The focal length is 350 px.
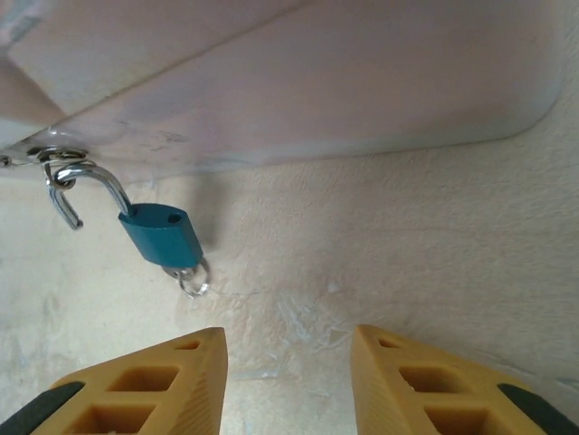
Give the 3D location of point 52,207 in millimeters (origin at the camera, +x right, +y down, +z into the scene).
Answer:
(-173, -6, 254)

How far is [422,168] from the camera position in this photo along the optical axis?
3.67 inches

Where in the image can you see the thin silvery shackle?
(90, 181)

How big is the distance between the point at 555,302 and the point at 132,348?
0.581 feet

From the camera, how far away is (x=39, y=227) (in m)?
0.269

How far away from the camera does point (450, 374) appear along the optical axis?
0.070 metres

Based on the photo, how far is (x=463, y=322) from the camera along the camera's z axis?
8.5cm

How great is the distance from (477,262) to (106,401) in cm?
8.2

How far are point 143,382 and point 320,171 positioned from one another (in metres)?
0.075

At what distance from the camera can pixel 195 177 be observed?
0.497 feet

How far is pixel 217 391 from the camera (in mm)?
85

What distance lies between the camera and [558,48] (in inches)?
3.01

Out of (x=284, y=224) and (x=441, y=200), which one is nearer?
(x=441, y=200)

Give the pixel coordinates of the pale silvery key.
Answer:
[170,271]

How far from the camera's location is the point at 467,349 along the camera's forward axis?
0.276 ft

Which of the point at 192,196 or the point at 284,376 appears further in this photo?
the point at 192,196

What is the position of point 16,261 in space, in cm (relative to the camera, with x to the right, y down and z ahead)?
(-23.5, 3.8, 29.9)

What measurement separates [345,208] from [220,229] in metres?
0.056

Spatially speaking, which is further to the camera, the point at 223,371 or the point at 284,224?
the point at 284,224
